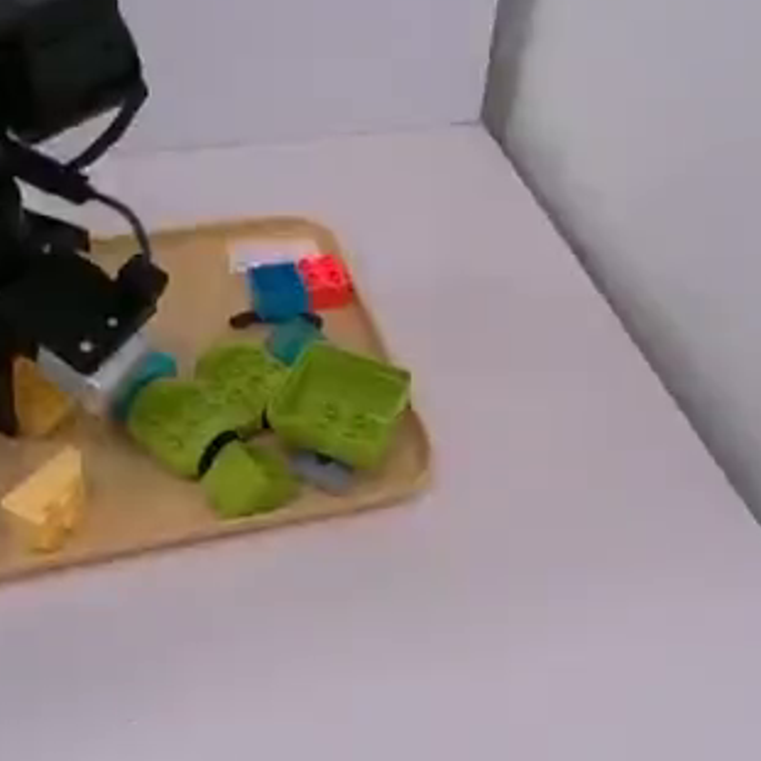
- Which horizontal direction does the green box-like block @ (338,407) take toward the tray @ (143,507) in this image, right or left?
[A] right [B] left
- [B]
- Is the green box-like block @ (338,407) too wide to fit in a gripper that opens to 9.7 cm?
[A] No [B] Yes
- [A]
